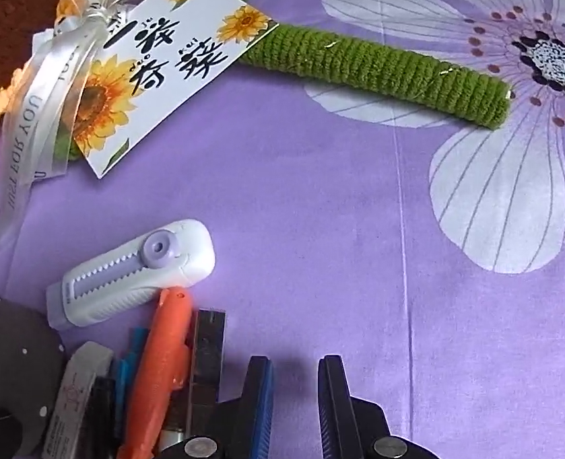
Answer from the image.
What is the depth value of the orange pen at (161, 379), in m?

I'd say 0.130 meters.

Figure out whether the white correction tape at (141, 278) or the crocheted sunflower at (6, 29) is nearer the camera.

The closer one is the white correction tape.

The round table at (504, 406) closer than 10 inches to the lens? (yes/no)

yes

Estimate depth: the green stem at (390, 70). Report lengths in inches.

It's roughly 6.4 inches from the lens.

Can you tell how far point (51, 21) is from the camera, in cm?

Roughly 21.9 centimeters.

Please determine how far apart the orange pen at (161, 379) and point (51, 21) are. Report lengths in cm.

It comes to 23.8 centimeters.

